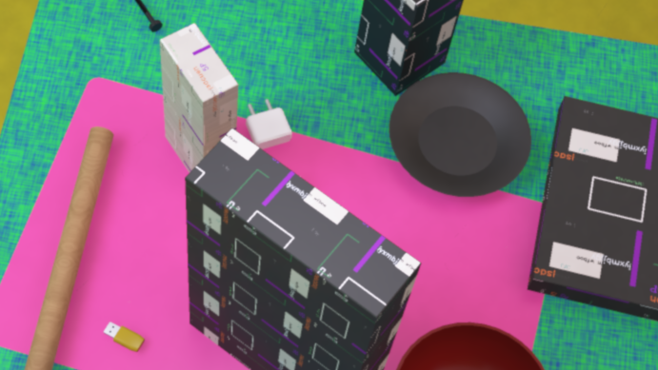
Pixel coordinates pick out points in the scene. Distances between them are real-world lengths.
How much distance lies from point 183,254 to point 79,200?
0.12 meters

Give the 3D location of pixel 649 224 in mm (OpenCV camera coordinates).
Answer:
(322, 40, 1319)

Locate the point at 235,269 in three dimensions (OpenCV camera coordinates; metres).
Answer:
(-0.076, 0.069, 1.069)

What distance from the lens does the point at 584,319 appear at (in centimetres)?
129.8

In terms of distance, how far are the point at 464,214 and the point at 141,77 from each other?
369mm

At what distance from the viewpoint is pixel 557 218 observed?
131.4cm

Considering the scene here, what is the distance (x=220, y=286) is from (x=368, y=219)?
0.822ft

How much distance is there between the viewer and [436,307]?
1.29m

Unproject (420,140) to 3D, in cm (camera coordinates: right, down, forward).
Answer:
(9.6, -4.7, 137.2)

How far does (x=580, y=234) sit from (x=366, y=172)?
0.740 ft

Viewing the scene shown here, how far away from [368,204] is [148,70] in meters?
0.28

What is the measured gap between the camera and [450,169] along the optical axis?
1.36 meters

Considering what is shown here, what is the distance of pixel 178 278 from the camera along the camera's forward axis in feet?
4.21

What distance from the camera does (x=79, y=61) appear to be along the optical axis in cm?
138.8

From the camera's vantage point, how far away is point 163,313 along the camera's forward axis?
4.146 ft

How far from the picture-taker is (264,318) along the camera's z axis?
1.11 metres

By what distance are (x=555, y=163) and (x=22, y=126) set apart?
548 millimetres

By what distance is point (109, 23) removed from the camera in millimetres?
1413
